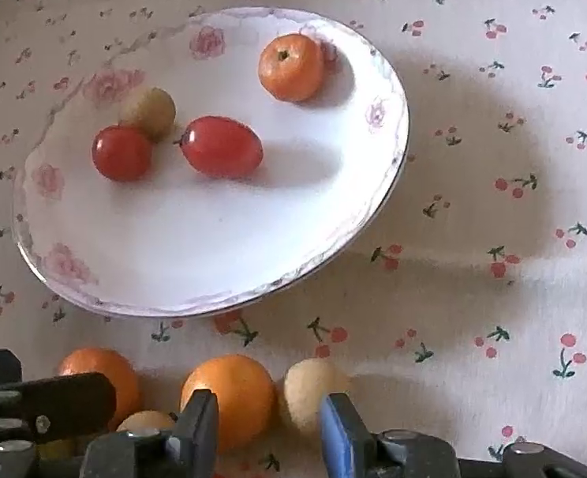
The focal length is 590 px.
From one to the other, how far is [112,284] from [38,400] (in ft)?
0.293

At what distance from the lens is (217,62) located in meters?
0.311

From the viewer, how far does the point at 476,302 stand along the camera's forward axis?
22.3 centimetres

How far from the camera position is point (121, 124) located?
0.285m

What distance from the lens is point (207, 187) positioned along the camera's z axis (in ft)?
0.897

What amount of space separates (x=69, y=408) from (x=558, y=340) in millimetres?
176

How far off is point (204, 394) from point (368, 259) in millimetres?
124

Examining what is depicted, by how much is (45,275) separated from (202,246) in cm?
6.9

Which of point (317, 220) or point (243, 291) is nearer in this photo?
point (243, 291)

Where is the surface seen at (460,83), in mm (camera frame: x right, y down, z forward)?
(87, -81, 291)

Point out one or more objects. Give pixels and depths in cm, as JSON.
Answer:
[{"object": "white floral plate", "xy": [183, 266], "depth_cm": 25.0}]

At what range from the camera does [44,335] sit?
25.0cm

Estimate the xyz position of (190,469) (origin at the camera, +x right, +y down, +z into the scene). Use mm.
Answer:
(-18, 40, 96)

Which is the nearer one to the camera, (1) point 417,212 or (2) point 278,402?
(2) point 278,402

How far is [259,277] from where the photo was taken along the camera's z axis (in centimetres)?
23.6

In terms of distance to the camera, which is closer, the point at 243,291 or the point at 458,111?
the point at 243,291

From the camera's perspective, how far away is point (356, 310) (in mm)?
231

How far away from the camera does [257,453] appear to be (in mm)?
207
